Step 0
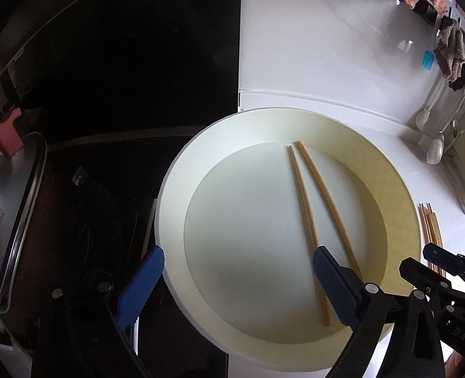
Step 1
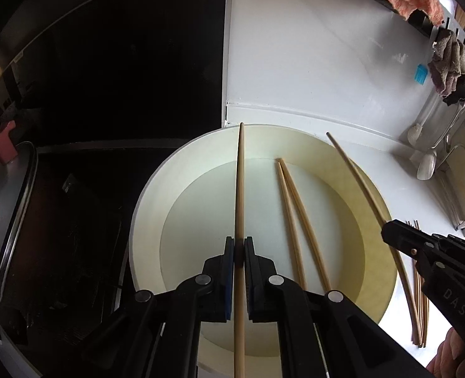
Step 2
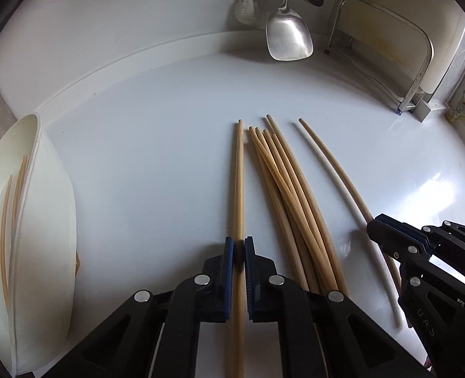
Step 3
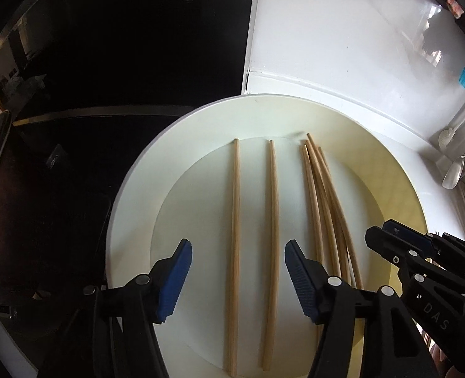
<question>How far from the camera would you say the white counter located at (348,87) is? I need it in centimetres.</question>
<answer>25.4 cm.</answer>
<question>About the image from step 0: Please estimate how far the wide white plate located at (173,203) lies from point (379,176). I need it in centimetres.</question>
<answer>26.2 cm.</answer>
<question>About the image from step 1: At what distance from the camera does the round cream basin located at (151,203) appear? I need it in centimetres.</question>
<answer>18.7 cm.</answer>
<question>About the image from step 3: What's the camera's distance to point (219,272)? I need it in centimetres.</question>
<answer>15.0 cm.</answer>
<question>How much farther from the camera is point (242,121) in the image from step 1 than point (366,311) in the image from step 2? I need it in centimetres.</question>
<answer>26.9 cm.</answer>
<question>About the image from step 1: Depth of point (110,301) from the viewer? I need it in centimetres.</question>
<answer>17.1 cm.</answer>
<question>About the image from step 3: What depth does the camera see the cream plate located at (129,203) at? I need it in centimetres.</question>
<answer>12.6 cm.</answer>
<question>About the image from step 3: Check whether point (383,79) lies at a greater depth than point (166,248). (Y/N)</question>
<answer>Y.</answer>
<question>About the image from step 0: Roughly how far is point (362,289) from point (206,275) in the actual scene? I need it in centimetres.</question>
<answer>14.5 cm.</answer>
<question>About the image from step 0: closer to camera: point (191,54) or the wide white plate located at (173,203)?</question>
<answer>The wide white plate located at (173,203).</answer>
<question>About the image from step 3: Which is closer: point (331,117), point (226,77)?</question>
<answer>Point (331,117).</answer>
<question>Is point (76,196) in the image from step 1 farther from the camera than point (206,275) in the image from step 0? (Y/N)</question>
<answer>Y.</answer>
